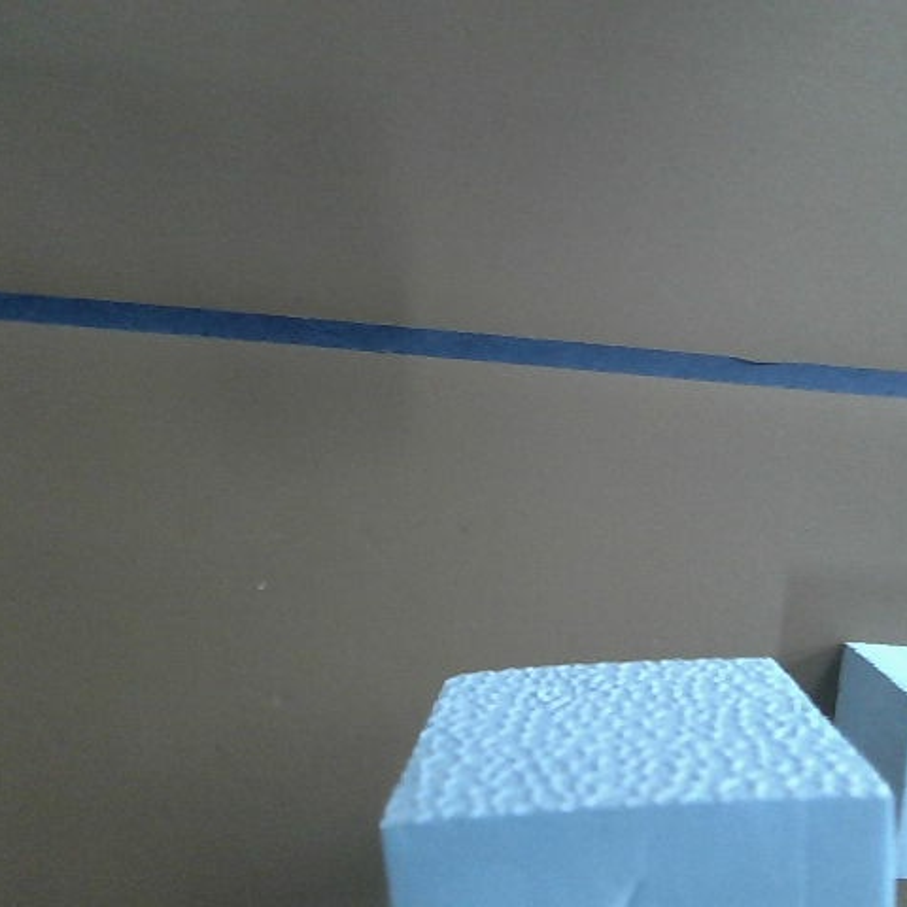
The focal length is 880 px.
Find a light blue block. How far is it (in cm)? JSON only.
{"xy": [635, 783], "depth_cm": 11.6}
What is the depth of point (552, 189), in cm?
31.1
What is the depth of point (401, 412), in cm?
31.5
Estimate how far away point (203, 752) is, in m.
0.322
